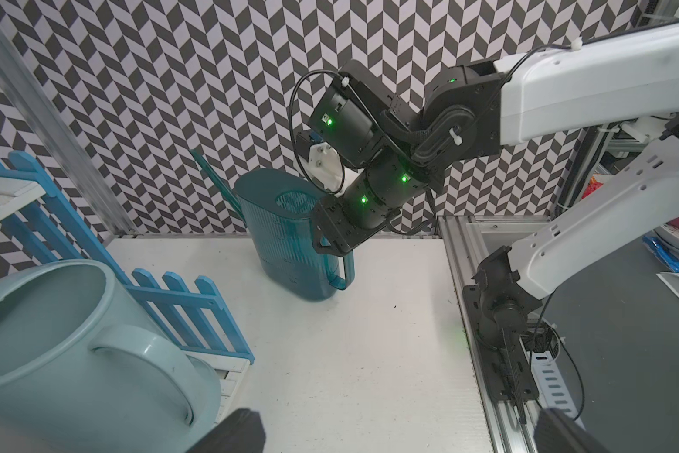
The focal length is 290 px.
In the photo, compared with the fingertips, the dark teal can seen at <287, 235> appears higher.
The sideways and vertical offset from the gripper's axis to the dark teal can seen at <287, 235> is 4.9 inches to the left and 3.9 inches down.
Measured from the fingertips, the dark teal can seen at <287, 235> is 14.2 inches away.
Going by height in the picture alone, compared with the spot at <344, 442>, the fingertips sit higher.
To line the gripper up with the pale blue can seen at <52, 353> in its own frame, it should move 8.5 inches to the left and 2.5 inches down.
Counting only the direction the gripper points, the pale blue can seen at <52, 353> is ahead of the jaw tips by 3.2 inches.
